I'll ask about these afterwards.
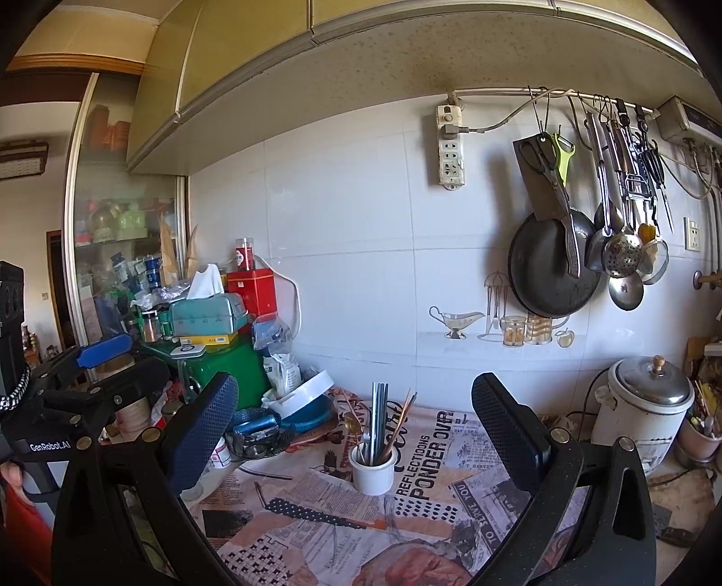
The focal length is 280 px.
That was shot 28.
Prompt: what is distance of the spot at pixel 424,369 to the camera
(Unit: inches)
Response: approximately 26.6 inches

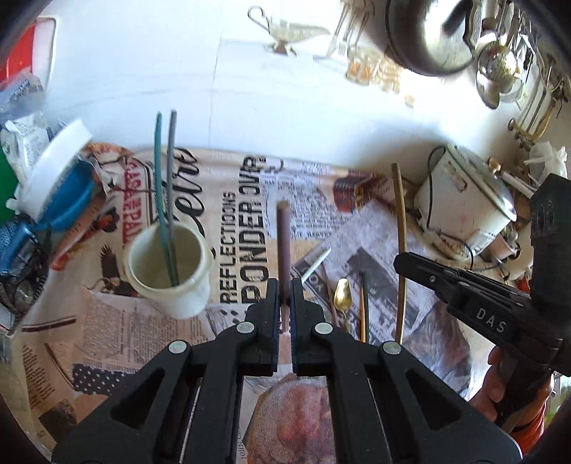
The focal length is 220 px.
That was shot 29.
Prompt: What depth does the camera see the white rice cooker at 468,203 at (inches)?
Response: approximately 13.2 inches

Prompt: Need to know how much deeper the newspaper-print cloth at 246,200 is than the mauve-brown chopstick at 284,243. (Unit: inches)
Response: approximately 10.9 inches

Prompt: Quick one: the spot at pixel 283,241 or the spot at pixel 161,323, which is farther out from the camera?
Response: the spot at pixel 161,323

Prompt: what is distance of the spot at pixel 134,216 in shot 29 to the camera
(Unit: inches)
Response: approximately 12.1 inches

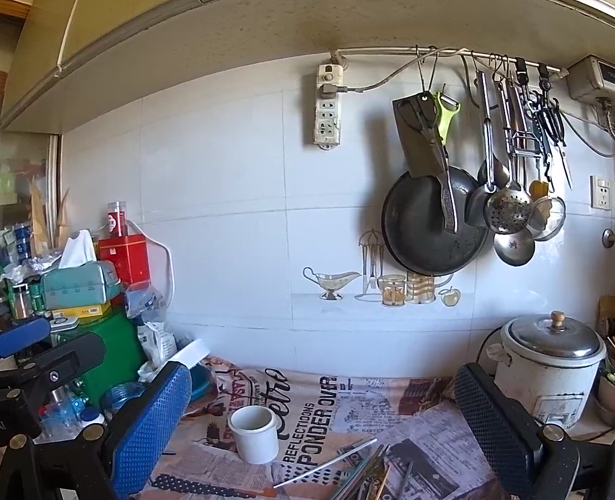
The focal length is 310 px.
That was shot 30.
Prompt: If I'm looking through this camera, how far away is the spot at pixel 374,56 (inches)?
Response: approximately 24.1 inches

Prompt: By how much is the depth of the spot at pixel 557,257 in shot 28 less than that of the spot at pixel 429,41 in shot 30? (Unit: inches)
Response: 4.5 inches

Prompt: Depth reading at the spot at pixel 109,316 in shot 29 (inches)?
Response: approximately 8.0 inches

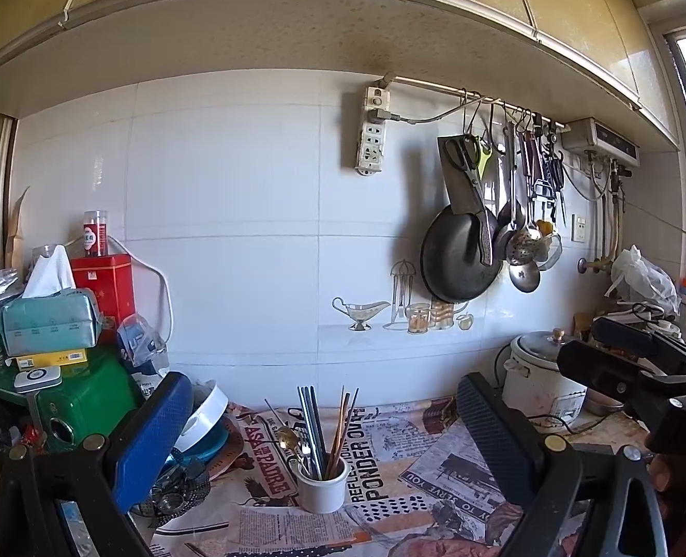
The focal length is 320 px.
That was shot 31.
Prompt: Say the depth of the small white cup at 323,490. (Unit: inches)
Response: approximately 16.8 inches

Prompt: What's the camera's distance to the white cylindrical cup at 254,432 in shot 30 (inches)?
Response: approximately 18.6 inches

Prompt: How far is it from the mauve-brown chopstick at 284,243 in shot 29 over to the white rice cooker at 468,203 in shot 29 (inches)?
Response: approximately 17.3 inches

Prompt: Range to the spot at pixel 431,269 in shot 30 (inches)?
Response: approximately 24.3 inches

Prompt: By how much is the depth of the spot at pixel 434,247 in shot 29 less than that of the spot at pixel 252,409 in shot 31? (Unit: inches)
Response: 9.3 inches

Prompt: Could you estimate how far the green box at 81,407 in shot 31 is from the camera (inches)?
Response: approximately 13.3 inches

